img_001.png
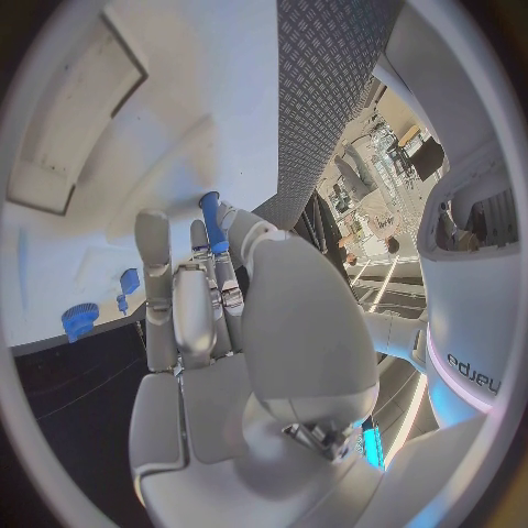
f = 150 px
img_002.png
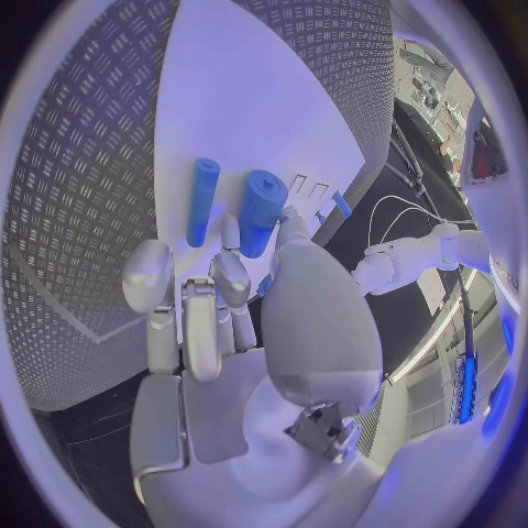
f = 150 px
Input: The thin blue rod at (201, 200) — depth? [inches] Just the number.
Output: 3.0
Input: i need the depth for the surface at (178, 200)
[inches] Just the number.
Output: 3.2
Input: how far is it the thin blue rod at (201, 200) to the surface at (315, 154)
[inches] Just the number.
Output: 5.0
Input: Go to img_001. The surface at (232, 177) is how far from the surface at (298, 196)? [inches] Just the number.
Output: 8.4
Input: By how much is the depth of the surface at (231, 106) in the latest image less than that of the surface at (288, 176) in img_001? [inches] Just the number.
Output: 5.8
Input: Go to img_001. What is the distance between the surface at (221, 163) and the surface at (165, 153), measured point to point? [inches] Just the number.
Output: 2.0
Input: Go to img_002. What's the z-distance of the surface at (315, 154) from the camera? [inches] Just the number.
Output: 5.4
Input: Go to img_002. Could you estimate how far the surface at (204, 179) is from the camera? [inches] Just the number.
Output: 2.8
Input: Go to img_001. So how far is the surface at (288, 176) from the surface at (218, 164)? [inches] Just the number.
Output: 5.2
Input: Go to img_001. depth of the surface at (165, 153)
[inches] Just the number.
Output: 2.8
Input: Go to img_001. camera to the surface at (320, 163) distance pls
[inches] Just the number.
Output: 8.5
